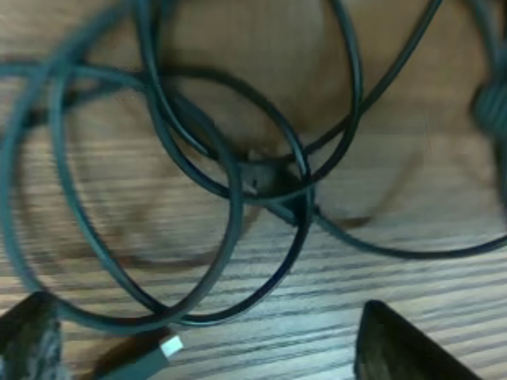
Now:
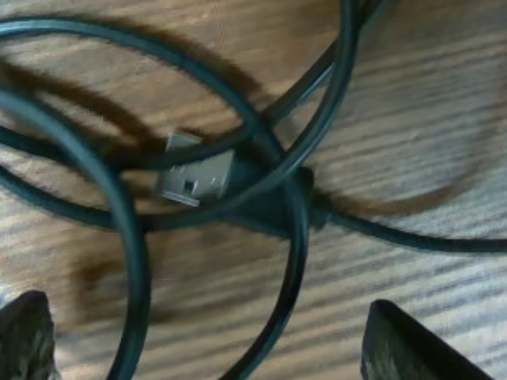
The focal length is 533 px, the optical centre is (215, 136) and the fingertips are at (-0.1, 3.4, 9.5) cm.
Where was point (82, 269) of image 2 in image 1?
[174, 221]
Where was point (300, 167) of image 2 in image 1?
[312, 187]
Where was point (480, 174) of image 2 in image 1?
[385, 213]
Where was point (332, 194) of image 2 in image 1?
[318, 207]
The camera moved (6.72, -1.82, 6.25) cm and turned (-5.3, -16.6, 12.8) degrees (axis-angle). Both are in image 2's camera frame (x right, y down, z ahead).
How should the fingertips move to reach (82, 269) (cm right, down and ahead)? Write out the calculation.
Match in image 1: (174, 221)
Lens distortion: small
Without the rotation = (174, 221) rotated by (5.3, 16.6, -12.8) degrees = (344, 162)
Disparity in x = 344 - 82 = 262 px
Pixels from centre = 344 - 215 = 129 px
Depth = (focal length * move right - pixels from centre * move ahead) / disparity = (533 * 6.72 - 129 * 6.25) / 262 = (3581.76 - 806.25) / 262 = 2775.51 / 262 = 10.6 cm
Right of the camera = (x - centre x) * depth / focal length = (82 - 215) * 10.6 / 533 = -2.6 cm
Down from the camera = (y - centre y) * depth / focal length = (269 - 136) * 10.6 / 533 = 2.6 cm
Offset = (right, down, depth) - fingertips = (-2.6, 2.6, 10.6) - (-0.1, 3.4, 9.5) = (-2.5, -0.8, 1.1) cm
Is that point where the fingertips would close? maybe
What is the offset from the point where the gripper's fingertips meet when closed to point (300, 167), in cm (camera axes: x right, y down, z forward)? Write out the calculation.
Match in image 1: (312, 187)
Lens distortion: small
Without the rotation = (312, 187) rotated by (5.3, 16.6, -12.8) degrees = (488, 97)
Disparity in x = 488 - 300 = 188 px
Pixels from centre = 488 - 215 = 273 px
Depth = (focal length * move right - pixels from centre * move ahead) / disparity = (533 * 6.72 - 273 * 6.25) / 188 = (3581.76 - 1706.25) / 188 = 1875.51 / 188 = 10.0 cm
Right of the camera = (x - centre x) * depth / focal length = (300 - 215) * 10.0 / 533 = 1.6 cm
Down from the camera = (y - centre y) * depth / focal length = (167 - 136) * 10.0 / 533 = 0.6 cm
Offset = (right, down, depth) - fingertips = (1.6, 0.6, 10.0) - (-0.1, 3.4, 9.5) = (1.7, -2.8, 0.5) cm
Is that point where the fingertips would close? no
